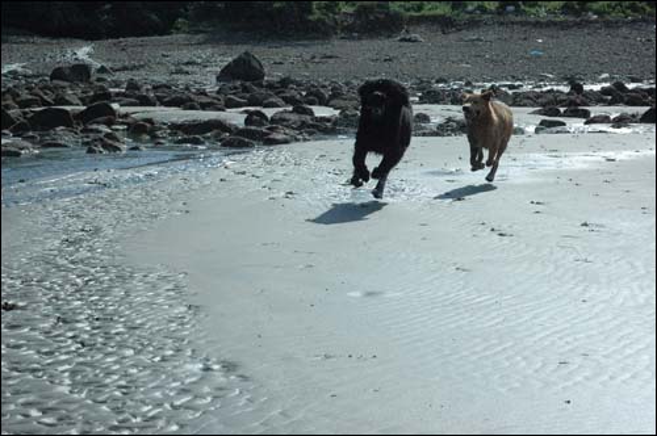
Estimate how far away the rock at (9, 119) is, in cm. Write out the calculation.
Opposite edges: (4, 108), (4, 130)
True size: about 38.7 cm
Size in the image = 130 - 108 = 22 px
Focal length: about 1000 px
Distance = focal length * true size / size in the image = 1000 * 38.7 / 22 = 1759.1 cm
